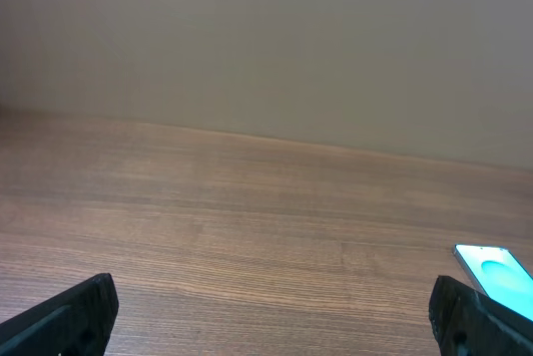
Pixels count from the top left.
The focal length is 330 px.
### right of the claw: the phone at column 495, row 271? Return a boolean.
true

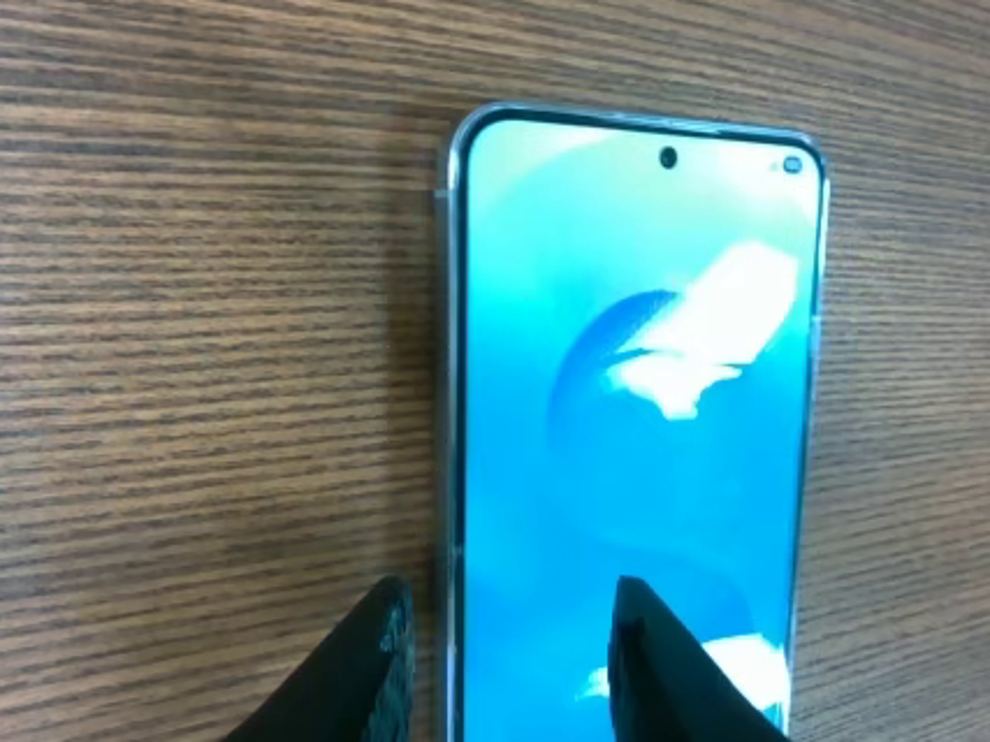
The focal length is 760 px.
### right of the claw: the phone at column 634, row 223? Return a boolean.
true

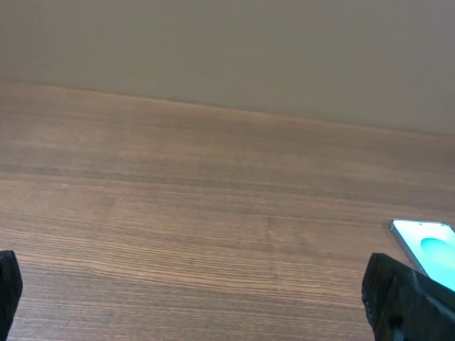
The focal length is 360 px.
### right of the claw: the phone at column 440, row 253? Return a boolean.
true

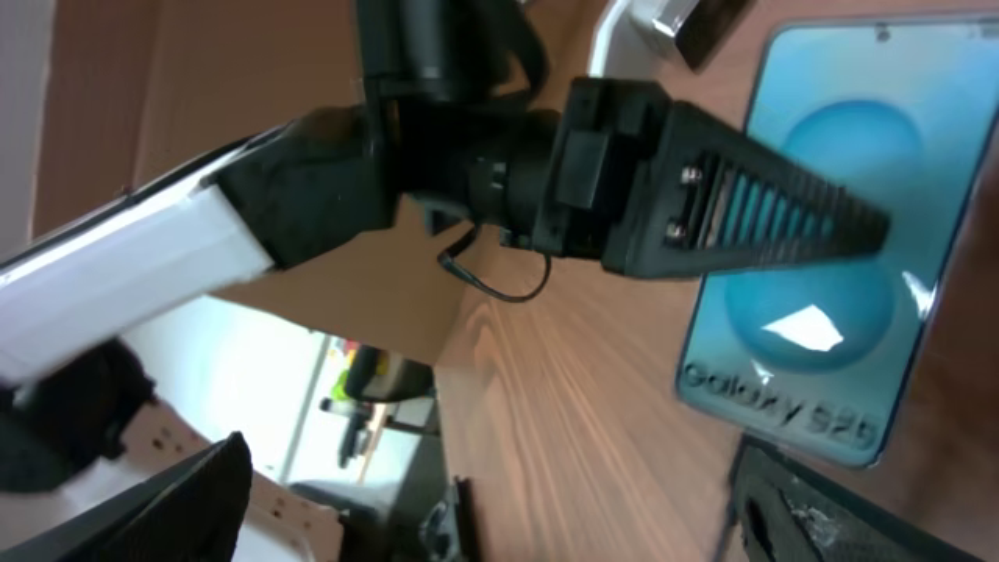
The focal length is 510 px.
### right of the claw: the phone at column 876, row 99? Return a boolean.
true

